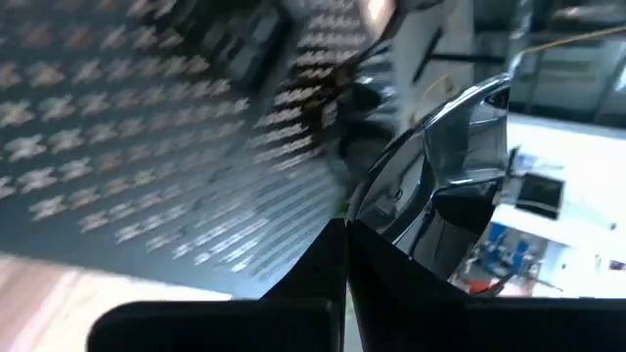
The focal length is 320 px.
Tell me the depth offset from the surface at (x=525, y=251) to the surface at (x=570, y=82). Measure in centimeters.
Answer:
-53.5
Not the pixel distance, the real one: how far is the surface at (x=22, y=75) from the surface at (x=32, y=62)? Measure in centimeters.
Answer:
0.5
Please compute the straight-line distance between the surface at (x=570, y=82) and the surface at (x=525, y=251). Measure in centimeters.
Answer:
201.9
